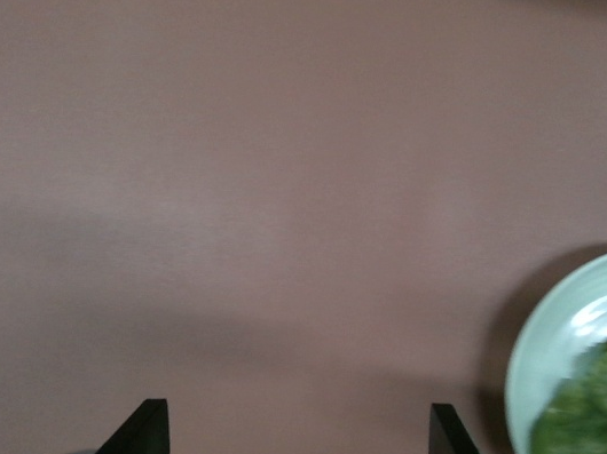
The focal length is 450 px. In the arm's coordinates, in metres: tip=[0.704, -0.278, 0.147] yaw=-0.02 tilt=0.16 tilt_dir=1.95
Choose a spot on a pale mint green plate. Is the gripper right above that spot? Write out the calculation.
Pale mint green plate: at (592, 305)
Going straight down, the gripper lands at: (326, 357)
Offset right in the picture ≈ 0.182 m
Offset up in the picture ≈ 0.034 m
Picture right, in the arm's axes = (cos(yaw), sin(yaw)) = (cos(-0.02), sin(-0.02)) = (1.000, -0.020)
Picture up, in the arm's axes = (-sin(yaw), cos(yaw)) = (0.020, 1.000)
Move = offset right × picture right + offset up × picture up = 0.182 × (1.000, -0.020) + 0.034 × (0.020, 1.000) = (0.183, 0.030) m
New position = tip + move = (0.704, -0.278) + (0.183, 0.030) = (0.887, -0.248) m
Distance to move = √(0.183² + 0.030²) = 0.185 m
Lined up (within 0.02 m)? 0.185 ≥ 0.02, so no
